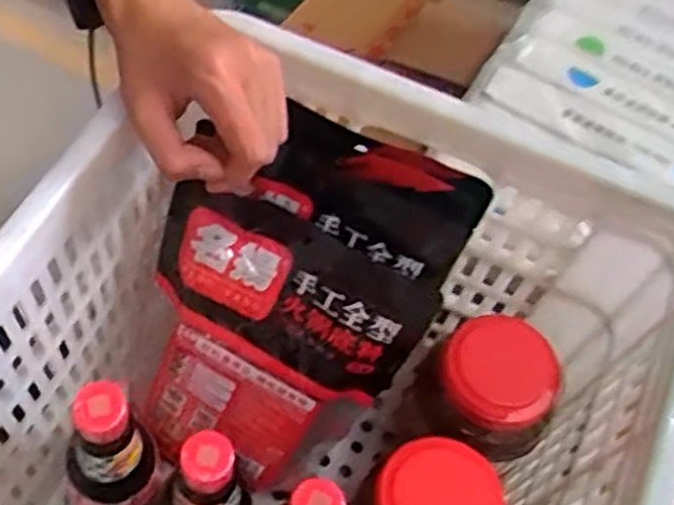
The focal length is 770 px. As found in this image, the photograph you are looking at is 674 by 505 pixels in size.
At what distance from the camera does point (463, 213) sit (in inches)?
20.21

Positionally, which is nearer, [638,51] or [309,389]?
[309,389]

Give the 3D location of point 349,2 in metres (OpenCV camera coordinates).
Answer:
(0.013, -0.311, 0.963)

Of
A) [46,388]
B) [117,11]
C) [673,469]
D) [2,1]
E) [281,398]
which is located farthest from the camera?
[2,1]

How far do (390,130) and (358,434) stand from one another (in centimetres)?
28.8

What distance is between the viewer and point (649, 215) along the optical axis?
1.529ft

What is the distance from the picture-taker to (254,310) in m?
0.532

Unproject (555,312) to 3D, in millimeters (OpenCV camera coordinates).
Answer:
(156, 43, 577)

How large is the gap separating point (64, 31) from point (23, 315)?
4.573 feet

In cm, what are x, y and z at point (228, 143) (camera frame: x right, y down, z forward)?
(-5.7, -5.7, 39.9)

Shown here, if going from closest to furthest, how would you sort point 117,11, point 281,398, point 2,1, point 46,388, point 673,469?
point 673,469 < point 117,11 < point 46,388 < point 281,398 < point 2,1

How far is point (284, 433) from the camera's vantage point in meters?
0.565

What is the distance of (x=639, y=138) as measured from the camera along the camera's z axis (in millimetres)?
657

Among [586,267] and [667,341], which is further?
[586,267]

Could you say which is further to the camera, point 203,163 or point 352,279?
point 352,279

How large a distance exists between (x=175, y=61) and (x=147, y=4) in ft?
0.157

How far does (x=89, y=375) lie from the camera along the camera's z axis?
0.556m

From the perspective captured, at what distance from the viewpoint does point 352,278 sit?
50.8cm

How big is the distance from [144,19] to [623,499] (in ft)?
1.155

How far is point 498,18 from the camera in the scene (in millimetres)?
1490

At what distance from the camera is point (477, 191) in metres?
0.507

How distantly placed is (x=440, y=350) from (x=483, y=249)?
78mm

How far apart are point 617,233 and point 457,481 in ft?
0.599
